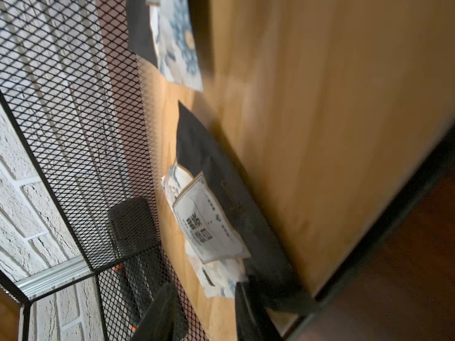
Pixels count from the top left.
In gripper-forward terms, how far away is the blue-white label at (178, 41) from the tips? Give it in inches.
0.5 inches from the fingertips.
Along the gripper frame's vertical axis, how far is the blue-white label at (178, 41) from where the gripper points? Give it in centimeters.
It's 9.5 centimeters up.
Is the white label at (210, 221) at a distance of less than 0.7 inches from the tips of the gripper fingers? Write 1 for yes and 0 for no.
0
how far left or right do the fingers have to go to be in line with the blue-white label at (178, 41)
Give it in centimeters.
Approximately 1.0 centimeters to the left.
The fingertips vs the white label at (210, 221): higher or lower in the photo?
In the photo, the fingertips appear lower than the white label at (210, 221).
